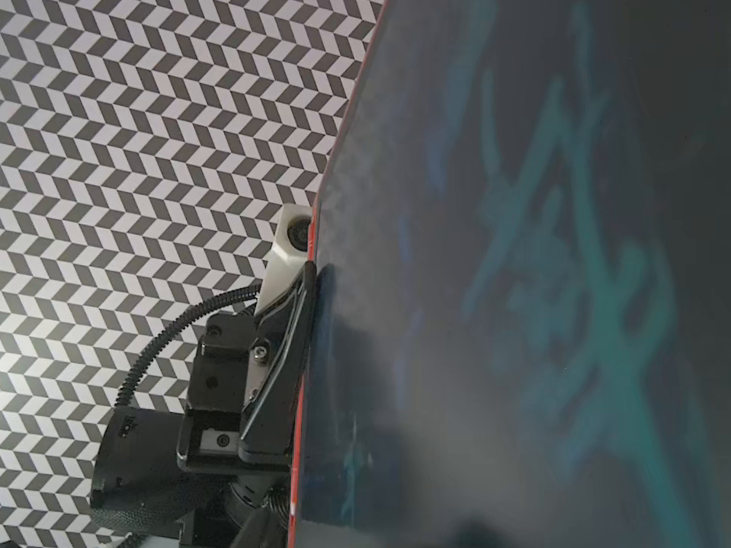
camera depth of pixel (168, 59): 24 inches
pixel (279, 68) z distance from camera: 25 inches
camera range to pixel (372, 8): 26 inches
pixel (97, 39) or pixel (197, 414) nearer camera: pixel (197, 414)
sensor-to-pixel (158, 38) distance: 24 inches
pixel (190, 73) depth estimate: 24 inches
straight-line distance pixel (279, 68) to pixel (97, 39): 9 inches
